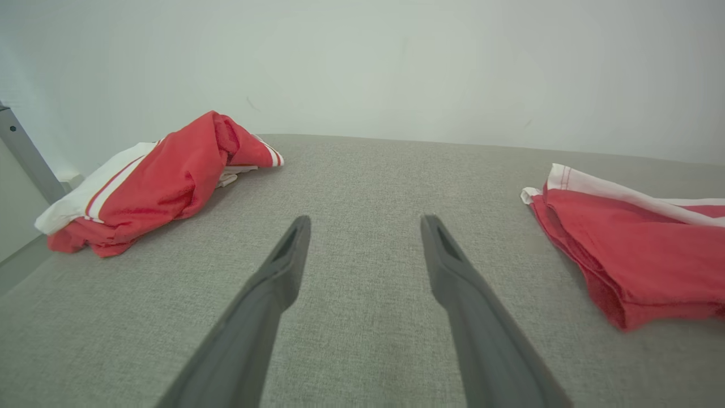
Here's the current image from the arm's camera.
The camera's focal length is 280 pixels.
Is pixel <412, 379> or is pixel <106, 117> the farther one from the camera?
Answer: pixel <106, 117>
Okay, how far behind pixel <595, 392> does pixel <386, 30> sit in inches?
Answer: 13.8 inches
Guess how far pixel <660, 56> is from the lens. Give it in inches.
Answer: 18.3 inches
